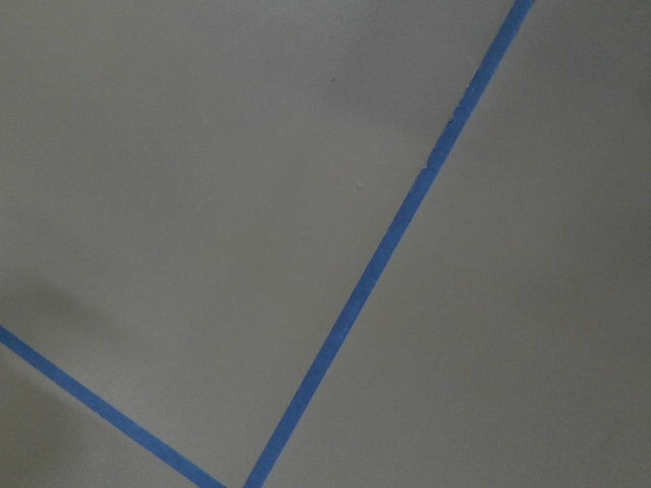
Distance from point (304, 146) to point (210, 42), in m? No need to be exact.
0.10 meters.
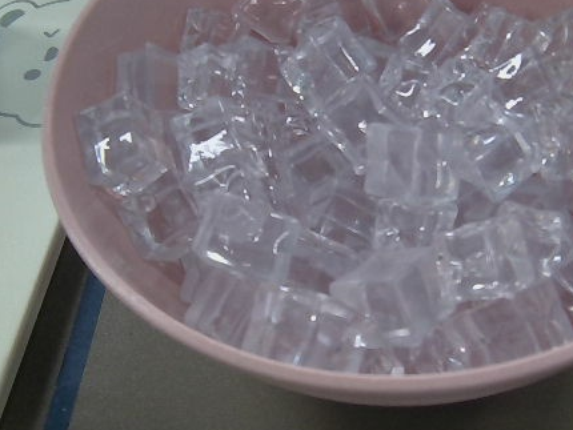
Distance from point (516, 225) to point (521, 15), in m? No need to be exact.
0.12 meters.
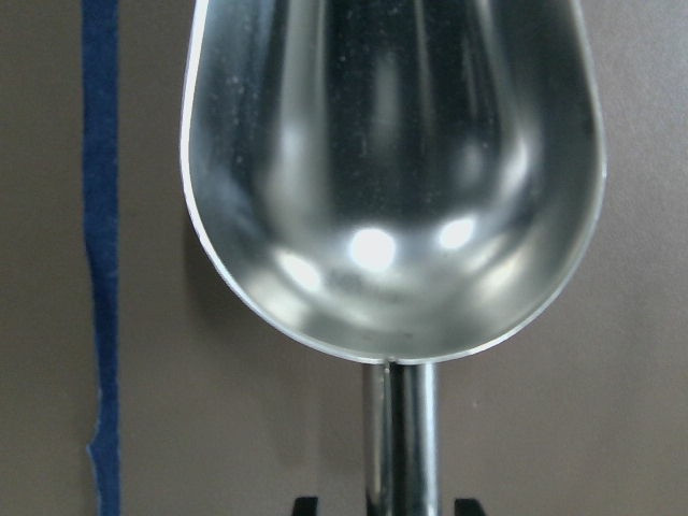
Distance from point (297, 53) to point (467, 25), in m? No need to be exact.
0.05 meters.
